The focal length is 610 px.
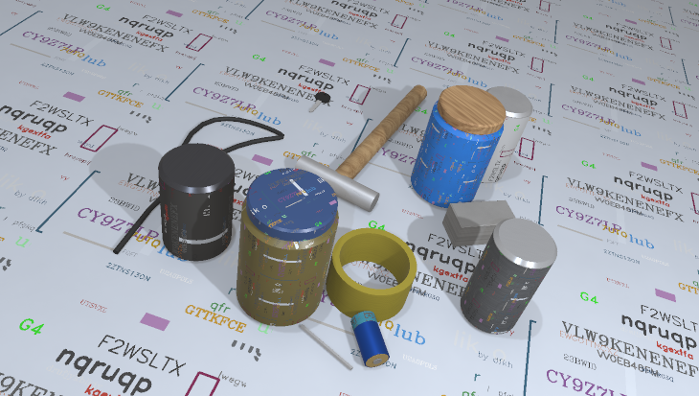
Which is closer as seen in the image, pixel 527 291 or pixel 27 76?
pixel 527 291

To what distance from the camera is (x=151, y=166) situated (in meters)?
0.754

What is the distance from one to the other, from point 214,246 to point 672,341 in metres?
0.533

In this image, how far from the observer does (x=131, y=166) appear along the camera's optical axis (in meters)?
0.748

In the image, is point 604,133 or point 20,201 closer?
point 20,201

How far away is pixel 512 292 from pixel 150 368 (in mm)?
353

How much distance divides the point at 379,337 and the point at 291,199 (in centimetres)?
16.9

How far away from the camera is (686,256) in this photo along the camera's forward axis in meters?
0.802

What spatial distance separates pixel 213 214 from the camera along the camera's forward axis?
2.022ft

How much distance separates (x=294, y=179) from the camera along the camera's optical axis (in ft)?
1.861

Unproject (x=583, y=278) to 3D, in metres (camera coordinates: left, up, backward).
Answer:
(-0.289, -0.099, -0.741)

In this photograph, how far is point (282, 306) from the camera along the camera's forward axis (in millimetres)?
591

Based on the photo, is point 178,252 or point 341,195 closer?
point 178,252

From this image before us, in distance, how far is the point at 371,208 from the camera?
2.470 feet

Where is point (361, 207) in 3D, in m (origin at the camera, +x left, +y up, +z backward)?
(-0.015, -0.012, -0.754)

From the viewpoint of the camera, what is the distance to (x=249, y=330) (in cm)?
61.3

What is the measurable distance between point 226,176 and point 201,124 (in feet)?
0.779
